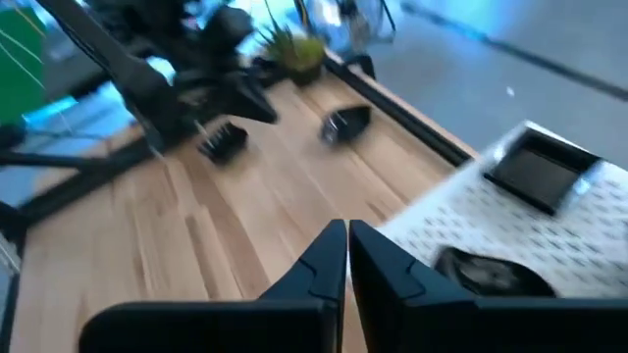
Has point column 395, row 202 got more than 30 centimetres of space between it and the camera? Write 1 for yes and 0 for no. 1
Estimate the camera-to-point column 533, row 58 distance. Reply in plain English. Depth: 179 centimetres.
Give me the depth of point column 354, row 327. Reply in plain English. Looks like 38 centimetres.
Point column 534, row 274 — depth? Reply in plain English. That's 20 centimetres.
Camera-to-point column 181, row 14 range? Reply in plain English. Approximately 37 centimetres.
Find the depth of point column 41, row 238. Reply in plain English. Point column 41, row 238 sits about 63 centimetres away.
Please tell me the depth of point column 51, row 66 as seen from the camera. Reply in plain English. Close to 103 centimetres.
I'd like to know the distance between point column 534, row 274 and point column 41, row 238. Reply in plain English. About 82 centimetres apart.
